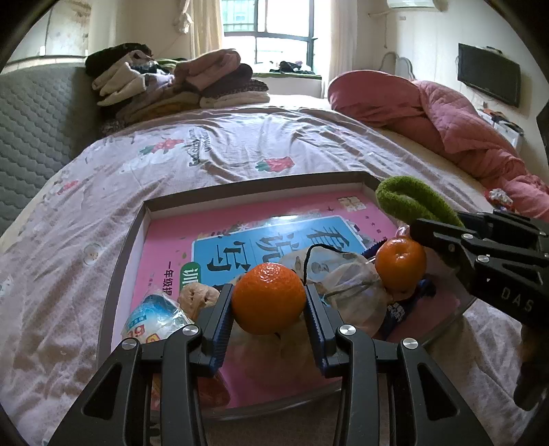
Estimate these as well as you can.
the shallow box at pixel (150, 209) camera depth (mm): 230
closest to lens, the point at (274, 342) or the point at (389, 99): point at (274, 342)
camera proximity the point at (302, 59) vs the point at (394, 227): point at (394, 227)
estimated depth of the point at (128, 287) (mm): 152
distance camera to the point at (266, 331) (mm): 96
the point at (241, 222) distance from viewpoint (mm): 234
